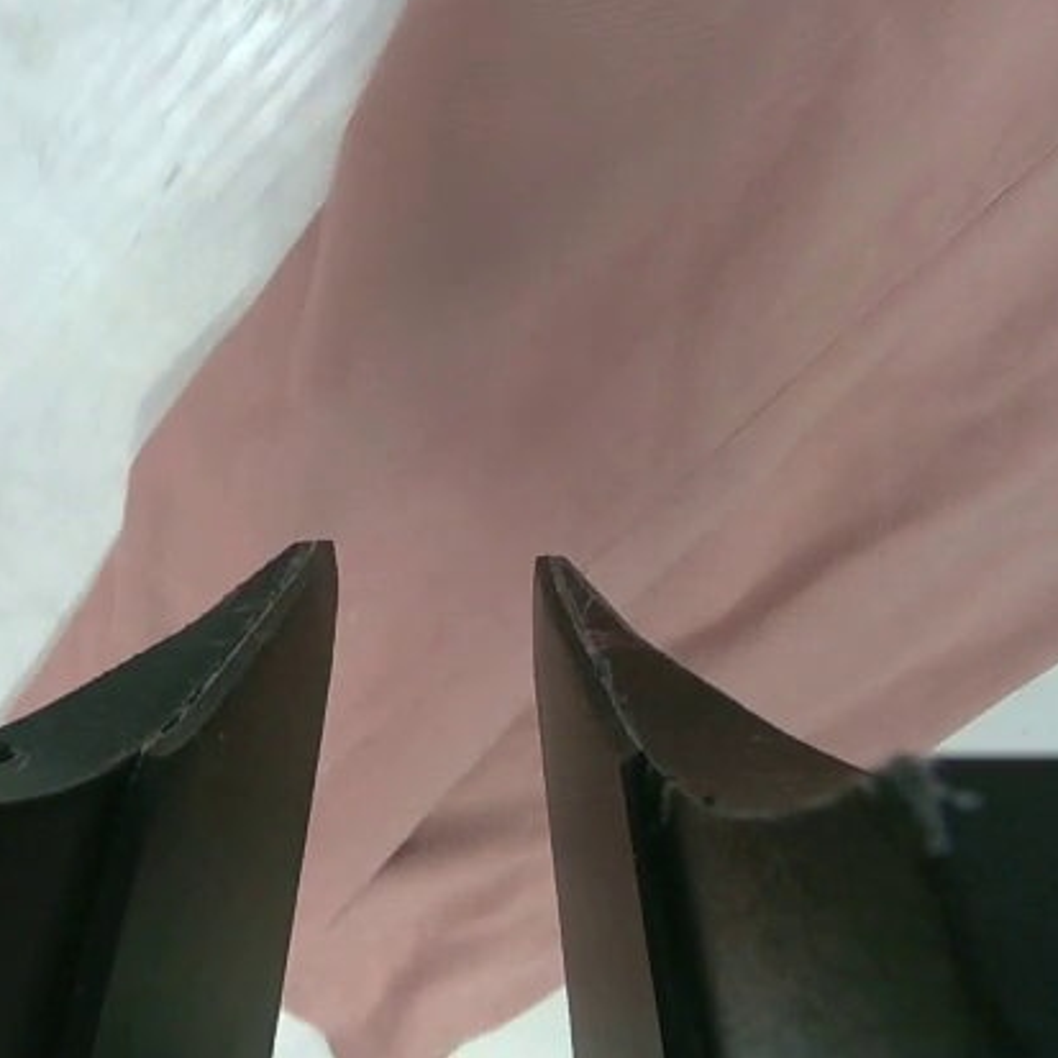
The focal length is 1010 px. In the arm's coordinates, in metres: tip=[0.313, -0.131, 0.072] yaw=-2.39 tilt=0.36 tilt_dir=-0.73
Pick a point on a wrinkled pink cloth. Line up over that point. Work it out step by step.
Wrinkled pink cloth: at (795, 257)
Spot straight below the gripper: (453, 395)
Offset right in the picture ≈ 0.063 m
Offset up in the picture ≈ 0.030 m
Picture right, in the arm's axes = (cos(yaw), sin(yaw)) = (cos(-2.39), sin(-2.39)) = (-0.731, -0.683)
Picture up, in the arm's axes = (-sin(yaw), cos(yaw)) = (0.683, -0.731)
Move = offset right * picture right + offset up * picture up = 0.063 * (-0.731, -0.683) + 0.030 * (0.683, -0.731) = (-0.026, -0.065) m
New position = tip + move = (0.313, -0.131) + (-0.026, -0.065) = (0.287, -0.196) m
Length of the move = sqrt((-0.026)^2 + (-0.065)^2) = 0.070 m
Already lined up (within 0.02 m)? 0.070 >= 0.02, so no
